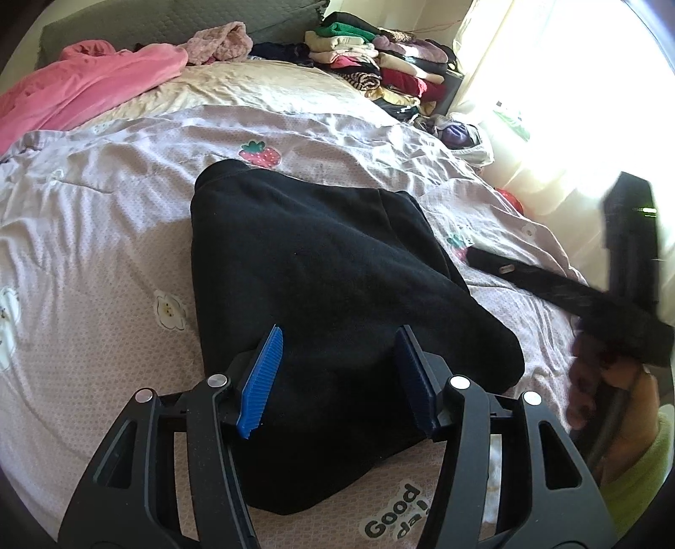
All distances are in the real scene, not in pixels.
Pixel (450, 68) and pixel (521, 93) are 561 millimeters apart.
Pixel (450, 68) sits 1363 millimeters from the camera.
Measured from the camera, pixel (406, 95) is 1366 millimeters away.
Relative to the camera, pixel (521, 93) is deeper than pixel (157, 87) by 603 millimeters.
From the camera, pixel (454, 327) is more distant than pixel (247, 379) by 69 millimeters.
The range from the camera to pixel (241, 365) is 84 millimeters.
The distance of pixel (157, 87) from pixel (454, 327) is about 991 millimeters.
